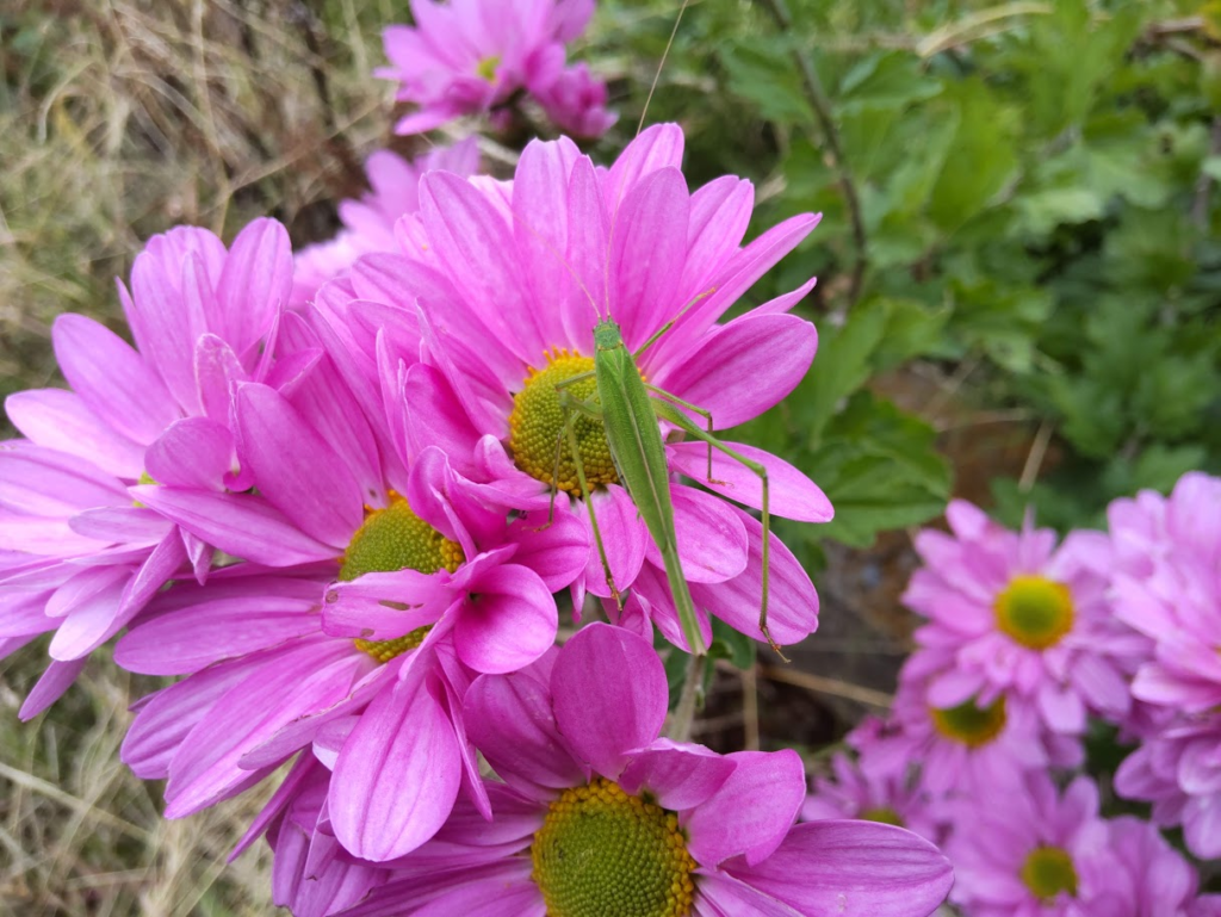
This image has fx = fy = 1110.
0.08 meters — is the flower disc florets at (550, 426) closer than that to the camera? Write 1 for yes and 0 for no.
0
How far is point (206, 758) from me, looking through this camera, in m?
The estimated depth of point (206, 758) from the camera is 0.119 meters.
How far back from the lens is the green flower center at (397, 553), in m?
Relative to the camera, the green flower center at (397, 553) sits at a depth of 0.129 meters.
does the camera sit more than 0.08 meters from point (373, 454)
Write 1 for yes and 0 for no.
1
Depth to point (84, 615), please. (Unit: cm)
From the lens, point (84, 615) is about 12.4 centimeters away.
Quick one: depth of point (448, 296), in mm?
In this image, the depth of point (448, 296) is roughly 131 millimeters.
